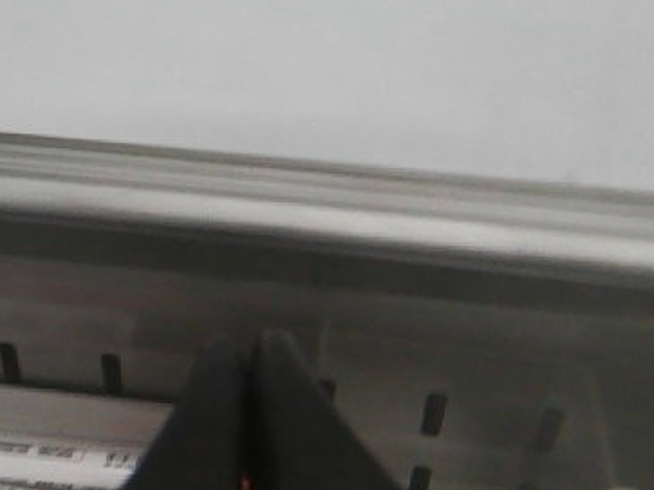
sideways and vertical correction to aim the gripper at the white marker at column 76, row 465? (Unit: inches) The offset is 2.4 in to the left and 5.8 in down.
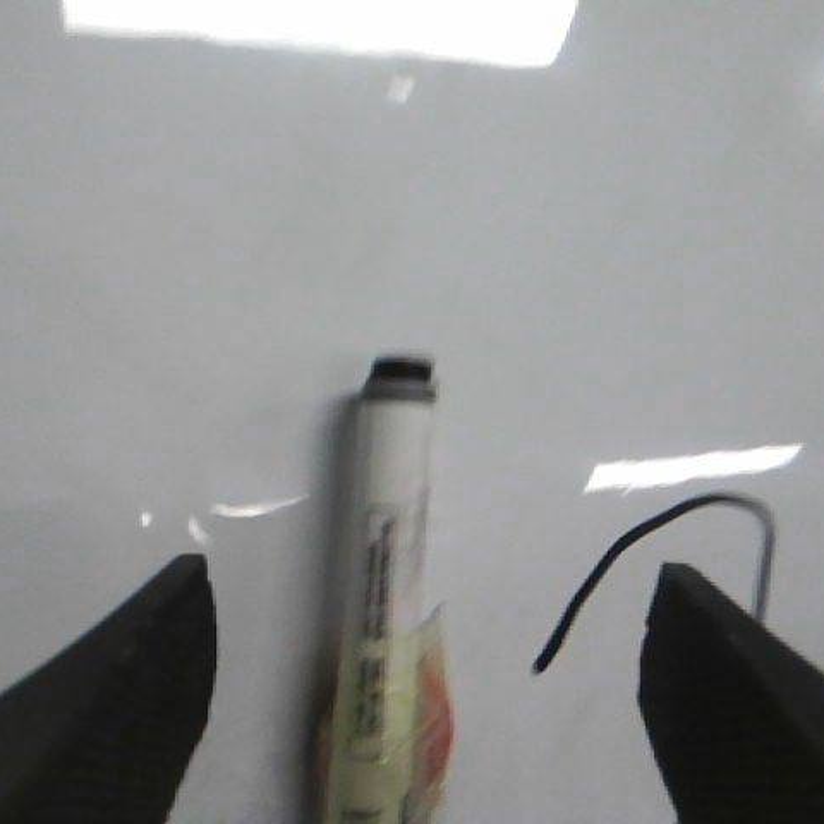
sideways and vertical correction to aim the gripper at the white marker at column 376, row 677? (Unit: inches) The offset is 0.4 in to the left and 1.8 in down.
